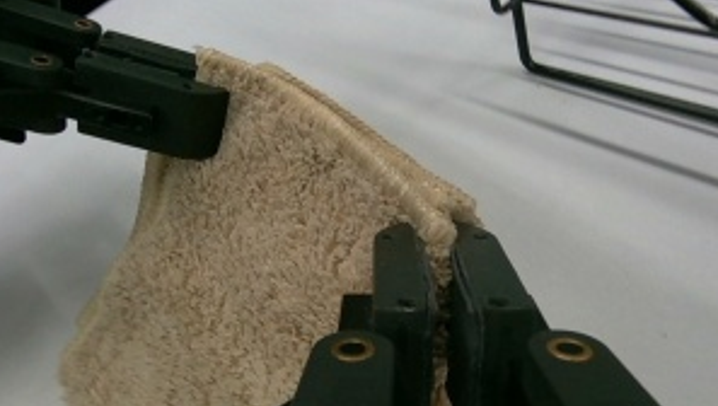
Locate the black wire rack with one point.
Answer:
(709, 25)

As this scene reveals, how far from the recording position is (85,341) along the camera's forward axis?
196 mm

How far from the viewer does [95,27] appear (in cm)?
16.9

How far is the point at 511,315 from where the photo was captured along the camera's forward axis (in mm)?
75

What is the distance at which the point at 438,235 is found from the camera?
0.344 ft

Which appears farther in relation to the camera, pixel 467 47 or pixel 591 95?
pixel 467 47

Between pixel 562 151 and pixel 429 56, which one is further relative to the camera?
pixel 429 56

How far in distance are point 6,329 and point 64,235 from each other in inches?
1.96

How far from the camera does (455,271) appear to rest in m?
0.092

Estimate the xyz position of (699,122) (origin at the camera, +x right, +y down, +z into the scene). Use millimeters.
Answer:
(116, -28, 173)

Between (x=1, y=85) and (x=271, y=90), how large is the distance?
67 mm

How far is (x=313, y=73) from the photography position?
0.901ft

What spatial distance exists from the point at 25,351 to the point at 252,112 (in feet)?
0.480

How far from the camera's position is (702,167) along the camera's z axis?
6.37 inches

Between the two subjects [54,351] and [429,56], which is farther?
[429,56]

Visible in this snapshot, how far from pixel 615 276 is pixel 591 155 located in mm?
50

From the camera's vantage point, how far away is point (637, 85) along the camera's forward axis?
19.4 cm

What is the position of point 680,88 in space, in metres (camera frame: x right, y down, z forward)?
(0.117, -0.042, 0.186)
